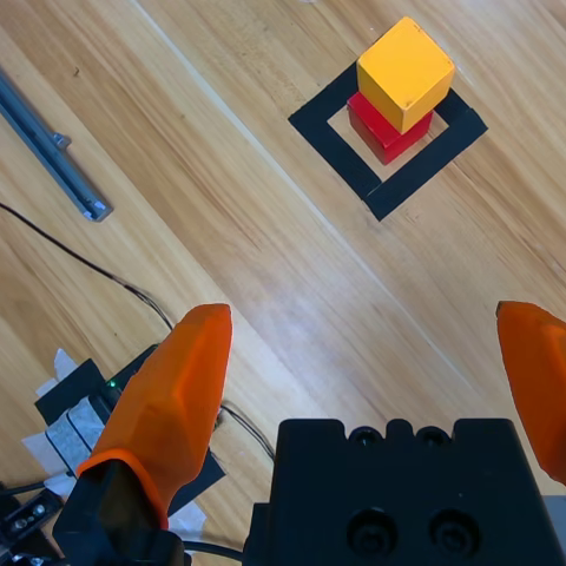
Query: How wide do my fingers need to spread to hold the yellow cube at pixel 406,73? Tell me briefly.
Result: About 4.8 cm, judging by the image.
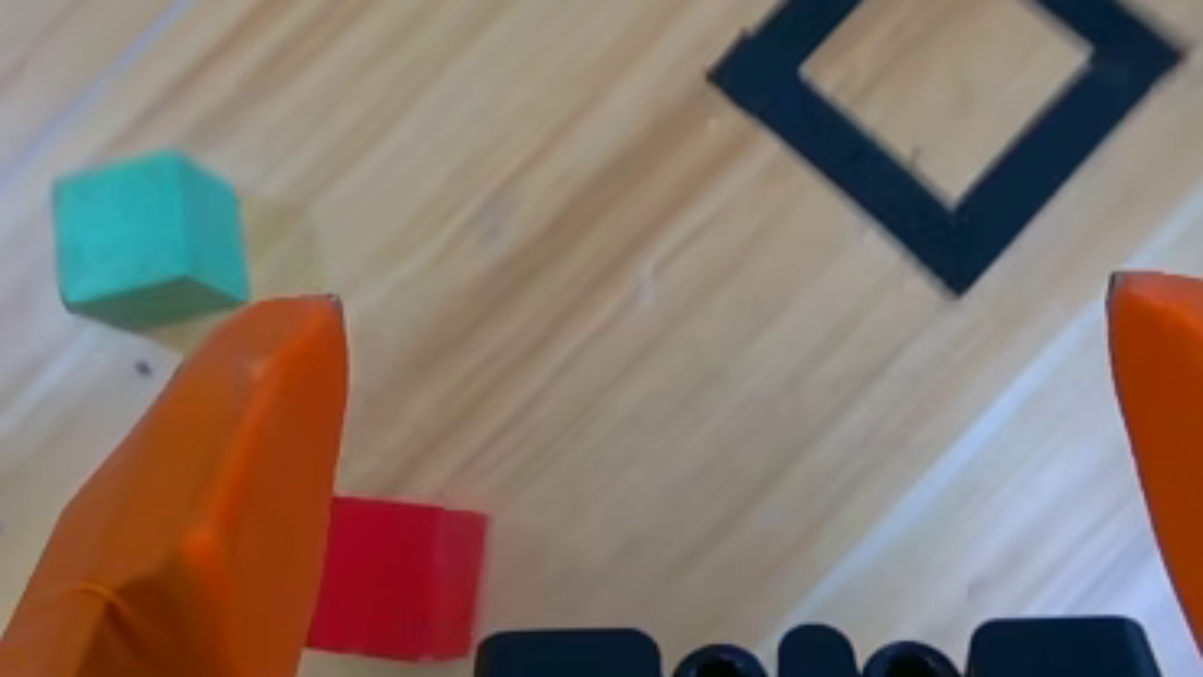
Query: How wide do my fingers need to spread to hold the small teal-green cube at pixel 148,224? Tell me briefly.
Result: About 5.2 cm, judging by the image.
